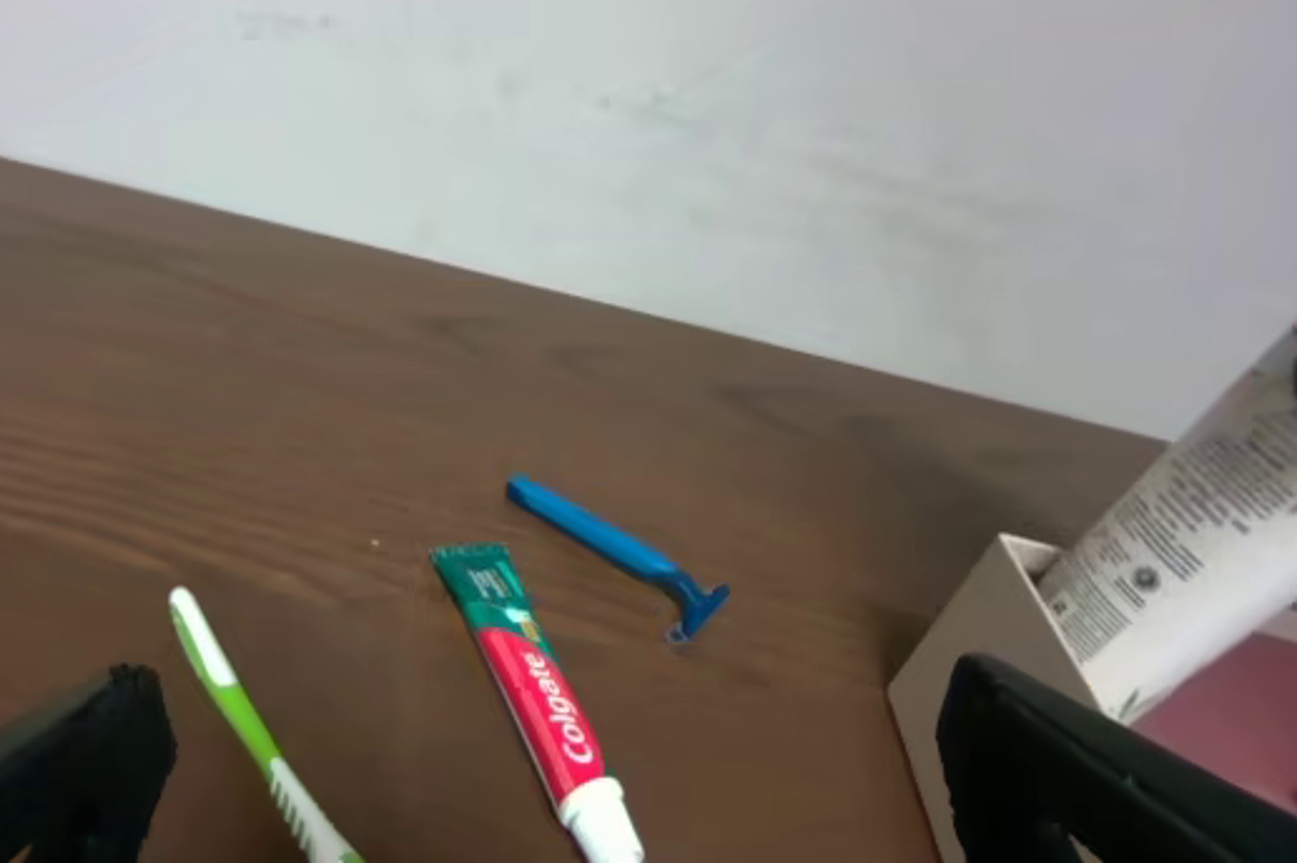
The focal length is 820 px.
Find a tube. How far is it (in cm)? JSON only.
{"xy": [475, 565], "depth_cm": 33.4}
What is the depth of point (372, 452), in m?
0.40
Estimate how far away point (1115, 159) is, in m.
0.55
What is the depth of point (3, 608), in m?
0.28
